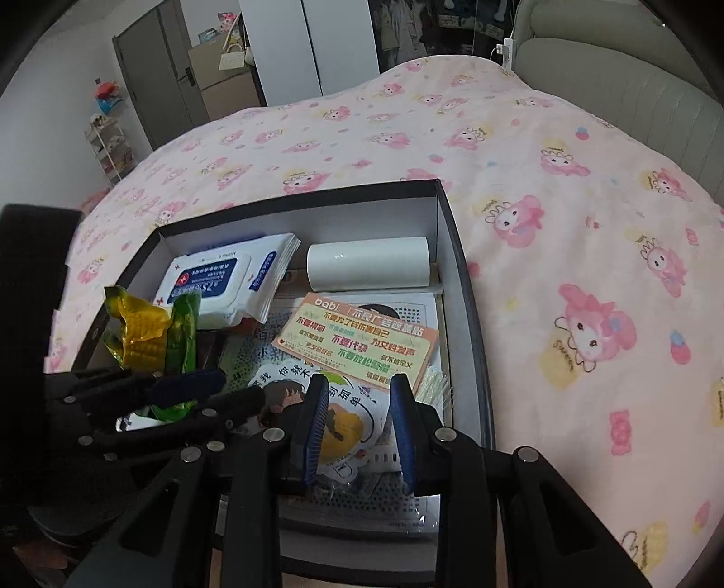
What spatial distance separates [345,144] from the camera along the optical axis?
49.3 cm

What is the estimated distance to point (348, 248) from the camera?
22.5cm

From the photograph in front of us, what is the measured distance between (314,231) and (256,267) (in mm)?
58

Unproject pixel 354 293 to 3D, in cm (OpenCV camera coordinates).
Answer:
(-0.3, -1.3, 22.6)

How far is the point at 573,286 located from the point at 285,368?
24.3 cm

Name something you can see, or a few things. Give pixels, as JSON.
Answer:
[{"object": "grey padded headboard", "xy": [634, 77]}]

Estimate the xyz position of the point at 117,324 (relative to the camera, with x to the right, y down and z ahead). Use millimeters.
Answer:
(-227, 15, 191)

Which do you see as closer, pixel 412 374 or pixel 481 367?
pixel 481 367

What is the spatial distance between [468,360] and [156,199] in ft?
2.48

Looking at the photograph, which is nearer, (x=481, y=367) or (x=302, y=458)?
(x=302, y=458)

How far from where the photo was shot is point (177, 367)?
0.18 m

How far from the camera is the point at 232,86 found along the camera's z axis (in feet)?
4.39

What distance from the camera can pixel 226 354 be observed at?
0.21 metres

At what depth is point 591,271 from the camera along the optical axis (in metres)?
0.19

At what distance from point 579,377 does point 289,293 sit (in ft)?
0.80

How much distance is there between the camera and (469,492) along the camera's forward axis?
52mm

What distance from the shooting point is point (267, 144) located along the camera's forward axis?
0.58 m

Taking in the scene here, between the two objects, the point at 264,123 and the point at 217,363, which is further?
the point at 264,123
